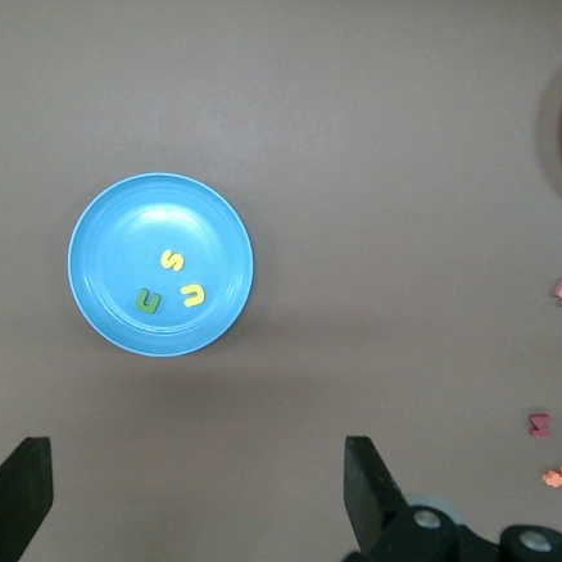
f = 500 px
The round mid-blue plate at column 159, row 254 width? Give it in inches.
8 inches
